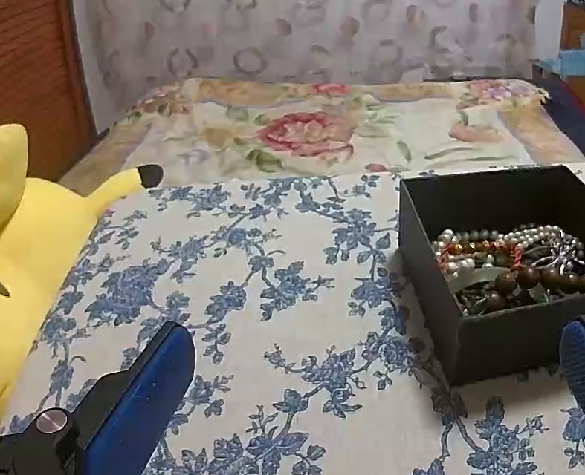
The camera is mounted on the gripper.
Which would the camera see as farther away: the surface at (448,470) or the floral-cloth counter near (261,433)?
The floral-cloth counter near (261,433)
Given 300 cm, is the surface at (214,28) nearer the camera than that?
Yes
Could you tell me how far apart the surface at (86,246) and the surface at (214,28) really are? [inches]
73.6 in
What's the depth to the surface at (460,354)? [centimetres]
20.6 cm
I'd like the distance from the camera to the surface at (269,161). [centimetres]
105.0 cm
